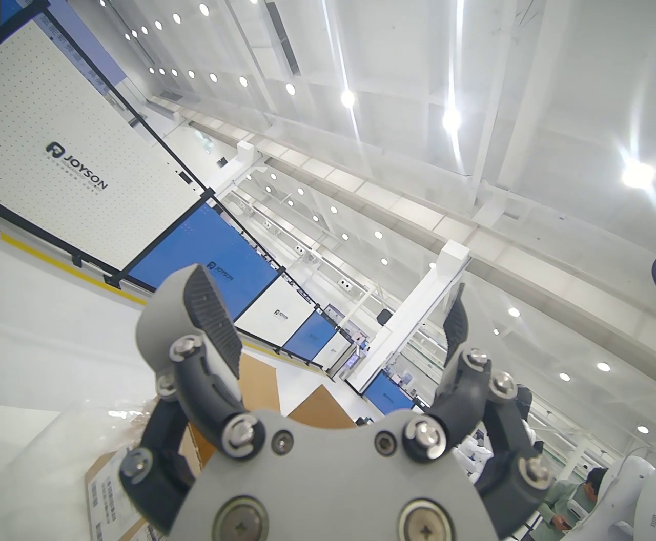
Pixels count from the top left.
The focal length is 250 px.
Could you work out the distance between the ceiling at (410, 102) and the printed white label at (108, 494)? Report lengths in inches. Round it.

385 in

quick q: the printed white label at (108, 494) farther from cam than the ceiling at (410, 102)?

nope

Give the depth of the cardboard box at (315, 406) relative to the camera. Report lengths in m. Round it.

0.56 m

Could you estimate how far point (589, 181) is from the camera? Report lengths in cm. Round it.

574 cm

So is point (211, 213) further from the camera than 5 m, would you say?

nope

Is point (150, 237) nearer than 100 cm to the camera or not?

nope

